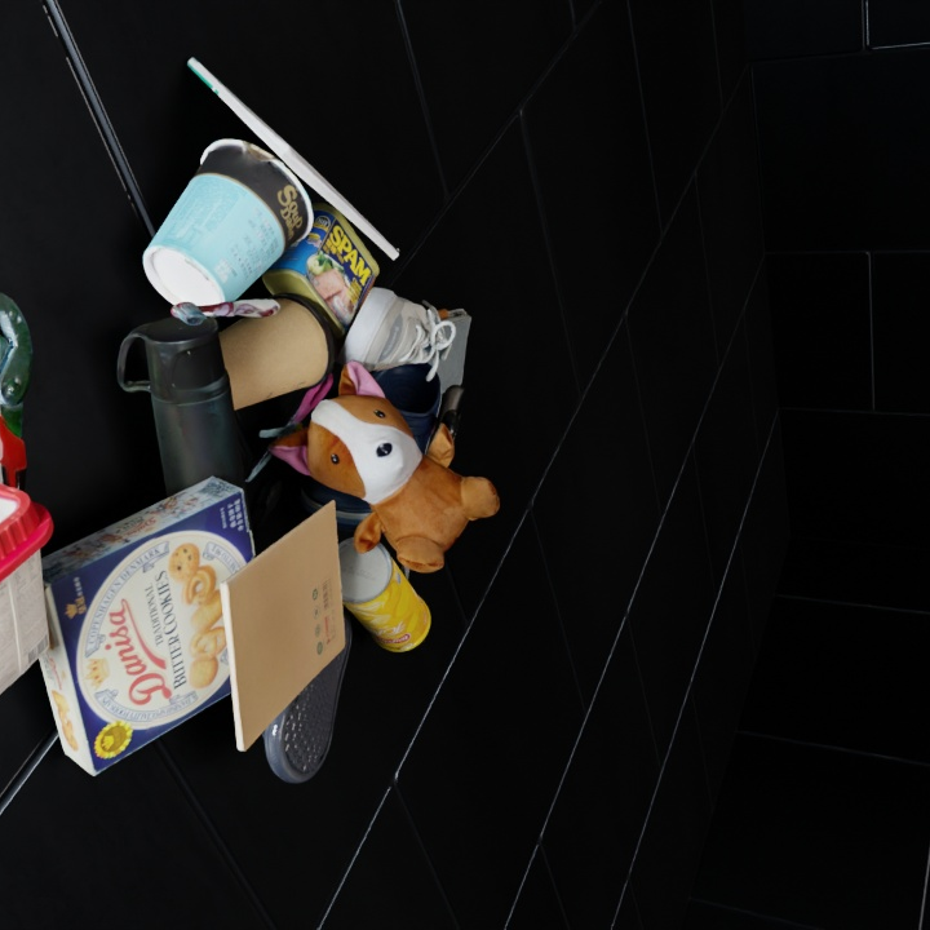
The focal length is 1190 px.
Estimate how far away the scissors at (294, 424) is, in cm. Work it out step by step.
Edges: (331, 373), (246, 481)
Actual size across the line of sight ≈ 13.2 cm
Size in pixels = sqrt((331 - 246)^2 + (481 - 373)^2) = 137 px
Distance from the camera = focal length * actual size / size in pixels = 1190 * 13.2 / 137 = 114.7 cm
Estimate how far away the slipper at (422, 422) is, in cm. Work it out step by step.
Edges: (420, 364), (311, 511)
Actual size across the line of sight ≈ 19.0 cm
Size in pixels = sqrt((420 - 311)^2 + (511 - 364)^2) = 183 px
Distance from the camera = focal length * actual size / size in pixels = 1190 * 19.0 / 183 = 123.6 cm
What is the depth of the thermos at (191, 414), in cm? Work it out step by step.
Edges: (159, 319), (198, 483)
Actual size across the line of sight ≈ 14.1 cm
Size in pixels = sqrt((198 - 159)^2 + (483 - 319)^2) = 169 px
Distance from the camera = focal length * actual size / size in pixels = 1190 * 14.1 / 169 = 99.3 cm
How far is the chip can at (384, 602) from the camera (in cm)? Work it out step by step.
Edges: (340, 541), (417, 647)
Actual size across the line of sight ≈ 13.7 cm
Size in pixels = sqrt((417 - 340)^2 + (647 - 541)^2) = 131 px
Distance from the camera = focal length * actual size / size in pixels = 1190 * 13.7 / 131 = 124.5 cm
